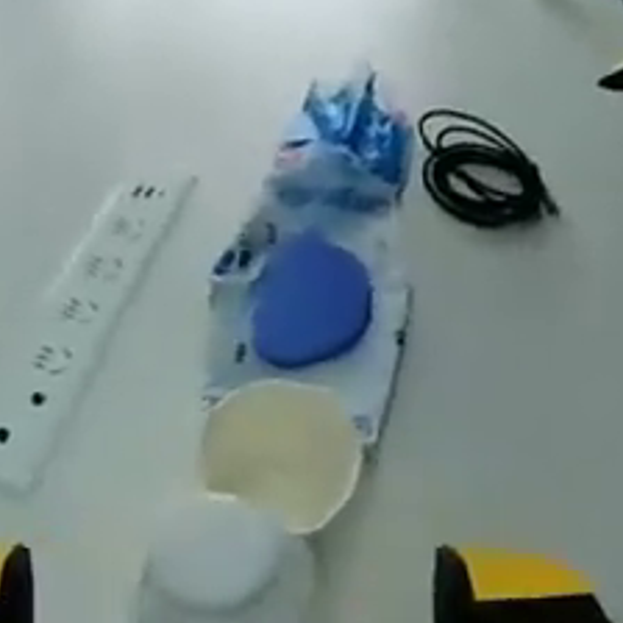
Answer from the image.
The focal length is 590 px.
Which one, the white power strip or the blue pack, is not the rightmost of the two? the white power strip
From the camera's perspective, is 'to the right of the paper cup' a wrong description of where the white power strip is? yes
